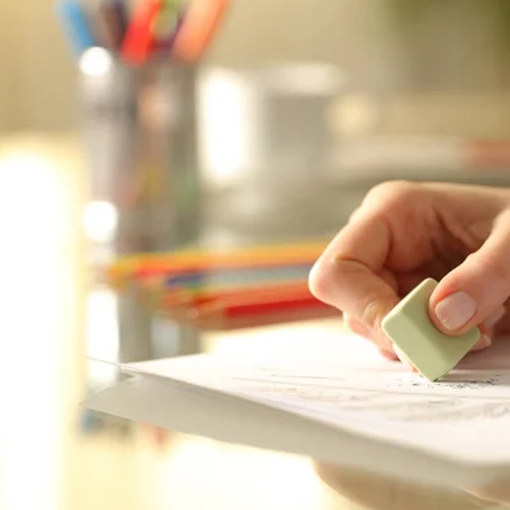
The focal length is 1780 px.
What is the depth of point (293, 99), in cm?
108.9
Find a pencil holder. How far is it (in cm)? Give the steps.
Pixel: (142, 181)
Edge pixels: (132, 67), (152, 358)
Size in the image = √((152 - 132)² + (358 - 67)²) = 292 px
Actual size ≈ 15.1 cm
Distance from the camera = focal length × actual size / size in the image = 1780 × 15.1 / 292 = 92.0 cm
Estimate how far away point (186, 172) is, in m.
0.949
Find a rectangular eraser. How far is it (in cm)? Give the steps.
Pixel: (426, 335)
Edge pixels: (400, 302), (452, 367)
Size in the image = √((452 - 400)² + (367 - 302)²) = 83 px
Actual size ≈ 2.5 cm
Distance from the camera = focal length × actual size / size in the image = 1780 × 2.5 / 83 = 53.6 cm
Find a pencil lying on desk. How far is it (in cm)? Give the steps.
Pixel: (212, 260)
Edge pixels: (106, 273), (324, 247)
Size in the image = √((324 - 106)² + (273 - 247)²) = 220 px
Actual size ≈ 10.1 cm
Distance from the camera = focal length × actual size / size in the image = 1780 × 10.1 / 220 = 81.7 cm
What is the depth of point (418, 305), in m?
0.540
